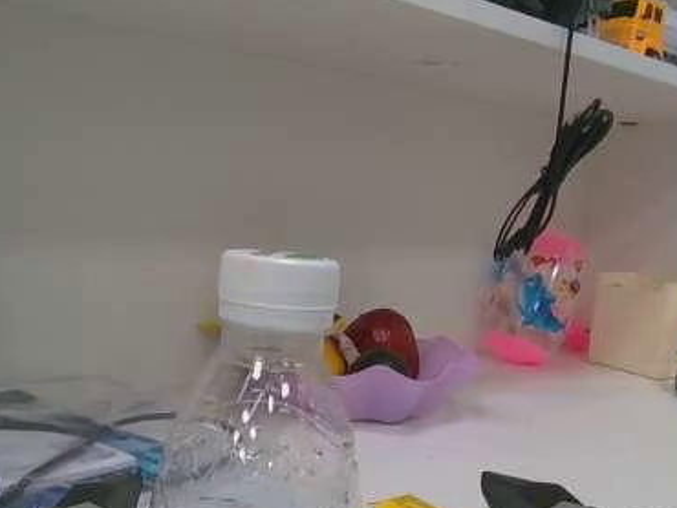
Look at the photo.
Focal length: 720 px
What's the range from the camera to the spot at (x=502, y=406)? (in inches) I'd say 28.4 in.
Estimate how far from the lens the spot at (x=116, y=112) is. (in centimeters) 61.8 cm from the camera.
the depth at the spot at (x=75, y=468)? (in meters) Its depth is about 0.386 m.
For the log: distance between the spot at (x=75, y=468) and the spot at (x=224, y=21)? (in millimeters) Roughly 364 mm in a straight line.
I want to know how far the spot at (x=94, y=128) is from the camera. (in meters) Estimated at 0.606 m.
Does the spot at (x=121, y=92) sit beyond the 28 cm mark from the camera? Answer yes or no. yes
